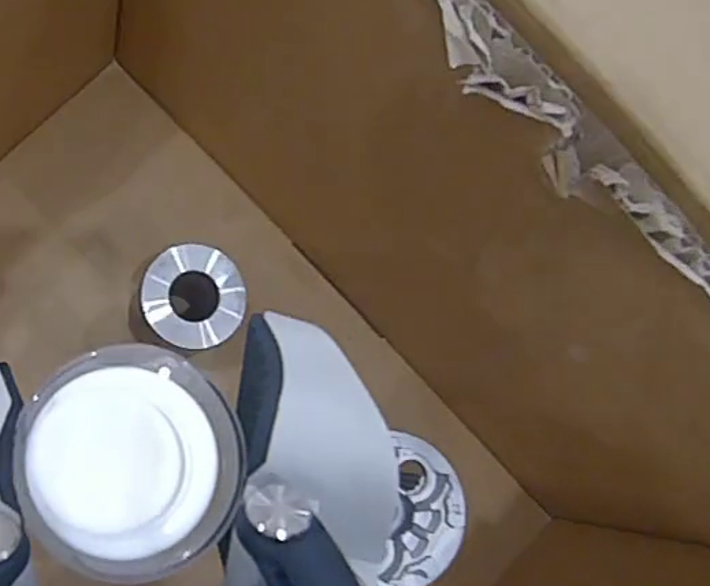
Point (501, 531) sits 32.1 centimeters from the camera.
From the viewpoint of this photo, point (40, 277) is 25.8 centimeters away.
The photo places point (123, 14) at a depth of 25.1 centimeters.
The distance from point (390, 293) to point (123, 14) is 15.4 centimeters.
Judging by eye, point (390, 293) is 27.9 centimeters from the camera.
